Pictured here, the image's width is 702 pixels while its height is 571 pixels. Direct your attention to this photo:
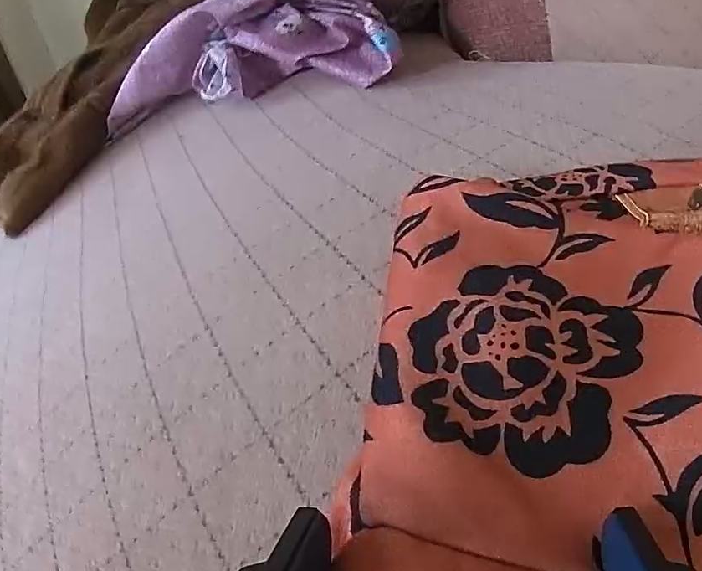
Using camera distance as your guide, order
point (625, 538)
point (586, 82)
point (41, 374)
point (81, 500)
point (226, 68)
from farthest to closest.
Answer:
1. point (226, 68)
2. point (586, 82)
3. point (41, 374)
4. point (81, 500)
5. point (625, 538)

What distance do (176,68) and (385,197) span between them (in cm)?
27.8

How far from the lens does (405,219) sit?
0.198 meters

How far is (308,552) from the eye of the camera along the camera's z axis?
0.306 feet

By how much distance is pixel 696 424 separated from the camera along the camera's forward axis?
103mm

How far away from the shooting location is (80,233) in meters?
0.340

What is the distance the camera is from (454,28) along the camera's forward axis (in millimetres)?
433

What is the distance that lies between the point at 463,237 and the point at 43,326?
239 mm

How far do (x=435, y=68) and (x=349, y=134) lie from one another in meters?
0.129

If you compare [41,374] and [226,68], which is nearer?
[41,374]

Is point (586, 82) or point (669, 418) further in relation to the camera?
point (586, 82)

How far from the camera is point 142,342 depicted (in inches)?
8.51

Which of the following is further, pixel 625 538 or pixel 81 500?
pixel 81 500

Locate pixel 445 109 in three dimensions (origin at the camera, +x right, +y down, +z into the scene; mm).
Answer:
(56, -115, 316)

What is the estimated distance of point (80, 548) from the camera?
0.144m

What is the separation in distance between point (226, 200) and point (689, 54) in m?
0.390

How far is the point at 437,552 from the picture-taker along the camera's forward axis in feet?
0.327

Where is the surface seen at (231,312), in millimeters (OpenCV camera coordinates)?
(-50, 10, 211)

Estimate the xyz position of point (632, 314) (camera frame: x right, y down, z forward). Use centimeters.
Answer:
(8.3, 0.6, 13.5)

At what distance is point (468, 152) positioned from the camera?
0.263 meters

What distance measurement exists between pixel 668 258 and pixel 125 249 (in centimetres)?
28.0

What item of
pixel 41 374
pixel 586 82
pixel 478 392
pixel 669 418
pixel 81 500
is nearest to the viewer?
pixel 669 418

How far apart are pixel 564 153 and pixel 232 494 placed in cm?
21.9
